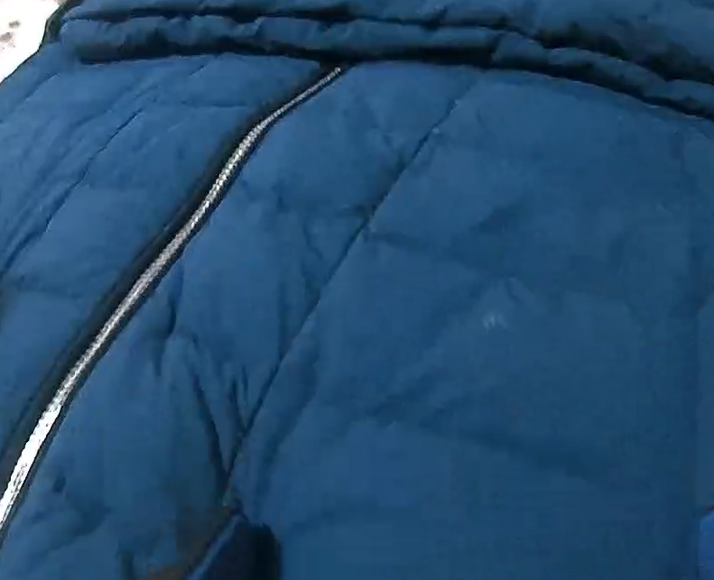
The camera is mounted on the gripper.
delta depth the spot at [180, 188] vs the spot at [82, 296]? -> 27 mm.
the depth at the spot at [517, 98]? -> 210 mm.
Of the two, the spot at [158, 319] and the spot at [607, 522], which is closest to the camera? -> The spot at [607, 522].
How much distance lies between the spot at [82, 296] and the spot at [663, 308], point to point? -> 174 mm.
